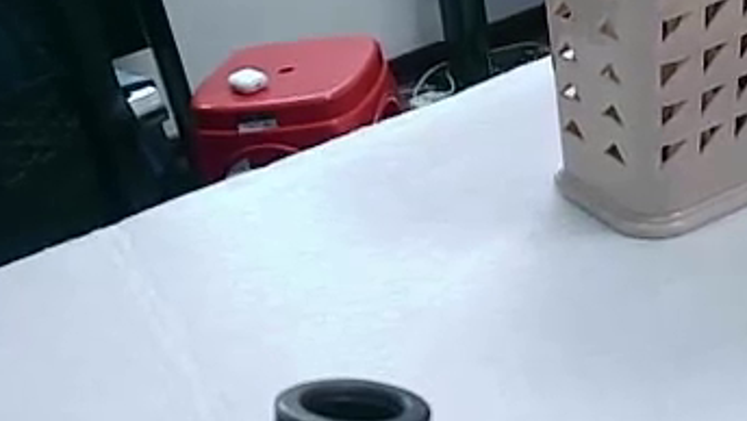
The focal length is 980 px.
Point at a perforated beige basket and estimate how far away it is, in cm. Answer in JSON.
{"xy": [730, 5], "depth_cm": 29.2}
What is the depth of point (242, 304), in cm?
35.7
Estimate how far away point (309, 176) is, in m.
0.428
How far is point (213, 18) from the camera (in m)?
1.545
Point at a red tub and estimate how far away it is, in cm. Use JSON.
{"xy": [285, 87], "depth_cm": 119.1}
